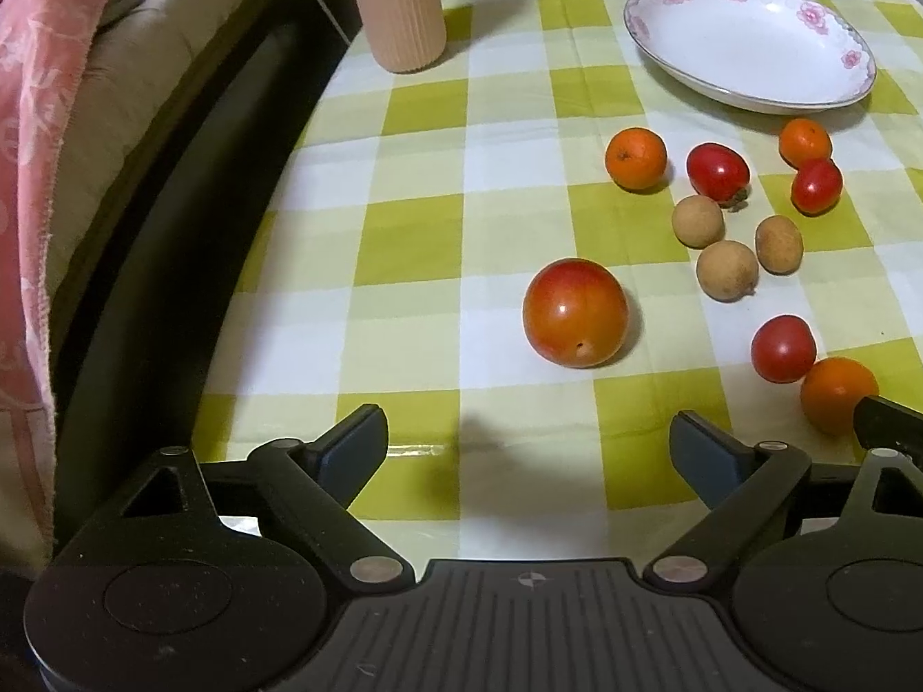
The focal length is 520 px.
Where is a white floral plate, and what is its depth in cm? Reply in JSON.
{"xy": [748, 43], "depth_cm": 33.2}
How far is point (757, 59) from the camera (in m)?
0.321
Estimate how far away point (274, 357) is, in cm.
22.8
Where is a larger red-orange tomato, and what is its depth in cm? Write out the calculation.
Pixel: (576, 307)
Edge pixels: (575, 259), (575, 367)
Size in pixels = 367 − 259 = 108 px
Physical size ≈ 4.3 cm
Distance from the camera = focal length × physical size / size in pixels = 520 × 4.3 / 108 = 20.7 cm
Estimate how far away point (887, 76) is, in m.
0.315
